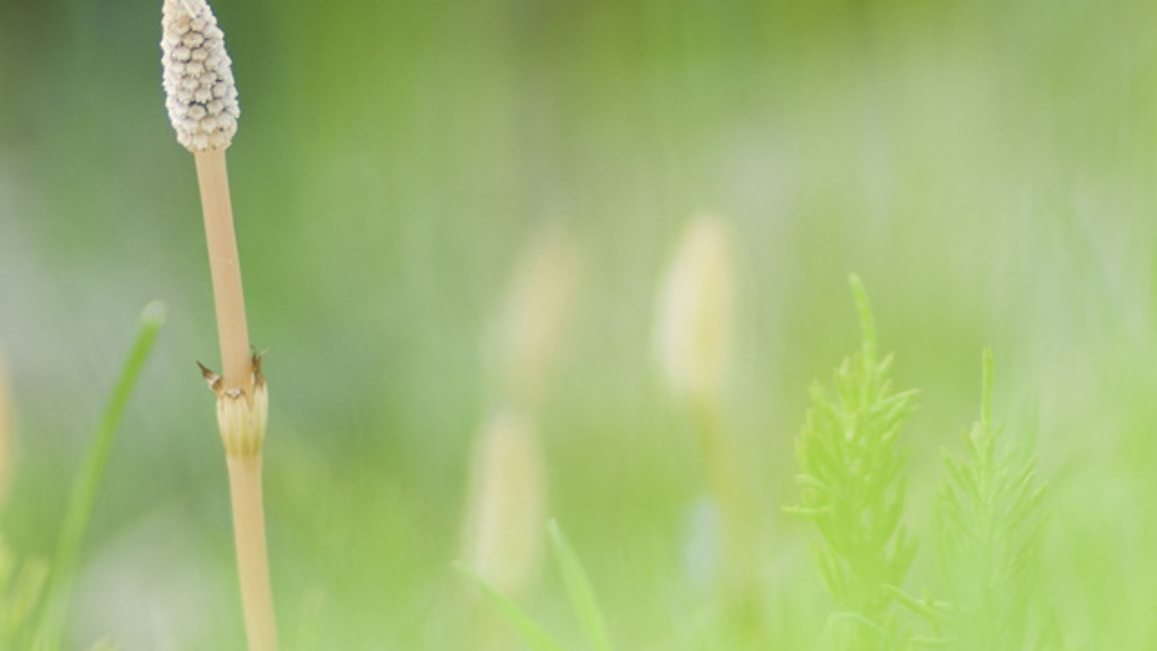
Operator: Which has the lower depth value, the point at (871,550) or the point at (387,604)?
[A] the point at (387,604)
[B] the point at (871,550)
Robot: [B]
Operator: What's farther from the viewpoint: the green leaf at pixel (104,443) or the point at (340,546)?
[A] the green leaf at pixel (104,443)
[B] the point at (340,546)
Robot: [B]
Operator: Looking at this photo, what's the depth of the point at (875,523)?
[A] 0.781 m
[B] 0.373 m
Robot: [B]
Operator: If I drew a straight line from the point at (340,546) to the green leaf at pixel (104,443), how long would it be?
[A] 0.041 m
[B] 0.077 m
[C] 0.021 m
[D] 0.147 m
Robot: [B]
Operator: Work out how far the point at (871,550) is from the point at (875,523). (in m)
Robot: 0.004 m
